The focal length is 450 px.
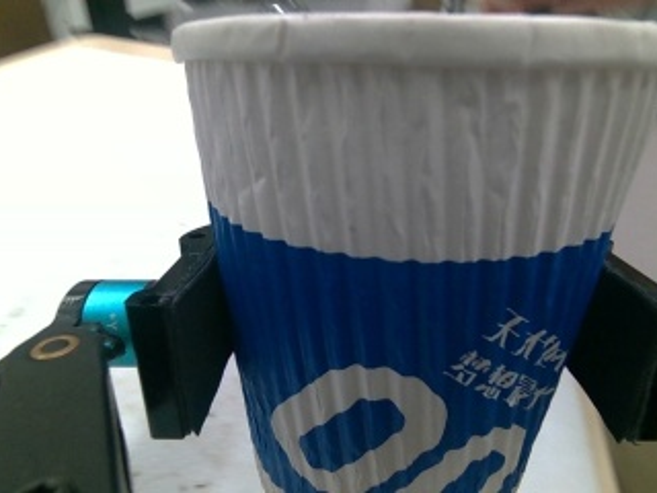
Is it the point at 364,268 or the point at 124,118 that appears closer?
the point at 364,268

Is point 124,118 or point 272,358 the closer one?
point 272,358

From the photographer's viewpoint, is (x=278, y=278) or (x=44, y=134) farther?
(x=44, y=134)

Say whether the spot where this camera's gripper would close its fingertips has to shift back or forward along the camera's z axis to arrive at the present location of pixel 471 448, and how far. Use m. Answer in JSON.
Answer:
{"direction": "back", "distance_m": 0.041}

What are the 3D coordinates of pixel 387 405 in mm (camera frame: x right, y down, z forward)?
(9, 24, 66)

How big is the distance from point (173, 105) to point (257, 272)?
0.397m

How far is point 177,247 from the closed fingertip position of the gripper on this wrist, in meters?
0.177

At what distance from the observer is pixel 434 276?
0.054 m

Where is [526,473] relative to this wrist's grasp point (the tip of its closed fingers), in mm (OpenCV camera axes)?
(62, 81, 56)

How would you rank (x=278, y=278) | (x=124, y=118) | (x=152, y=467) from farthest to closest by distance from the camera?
(x=124, y=118), (x=152, y=467), (x=278, y=278)

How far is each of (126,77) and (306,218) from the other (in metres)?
0.484

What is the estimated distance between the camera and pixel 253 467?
0.165m

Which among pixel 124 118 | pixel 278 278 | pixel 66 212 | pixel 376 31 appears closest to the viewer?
pixel 376 31

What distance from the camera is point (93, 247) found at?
0.254 metres

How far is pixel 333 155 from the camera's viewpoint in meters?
0.050

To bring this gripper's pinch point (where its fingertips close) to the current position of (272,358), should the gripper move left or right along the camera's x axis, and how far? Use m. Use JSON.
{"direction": "left", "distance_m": 0.024}

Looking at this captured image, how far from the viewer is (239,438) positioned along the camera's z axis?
173 millimetres

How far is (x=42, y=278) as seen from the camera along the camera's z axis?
0.765ft

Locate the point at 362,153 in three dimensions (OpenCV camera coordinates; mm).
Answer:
(4, -10, 49)

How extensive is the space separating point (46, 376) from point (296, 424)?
0.125 feet

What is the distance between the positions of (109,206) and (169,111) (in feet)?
0.500

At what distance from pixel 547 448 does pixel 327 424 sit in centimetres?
14.8

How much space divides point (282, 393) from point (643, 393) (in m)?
0.062

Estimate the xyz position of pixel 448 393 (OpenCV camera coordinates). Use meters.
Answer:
(0.018, 0.021, 0.064)

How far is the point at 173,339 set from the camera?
0.072 meters

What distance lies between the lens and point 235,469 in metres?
0.164

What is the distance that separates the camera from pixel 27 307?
218mm
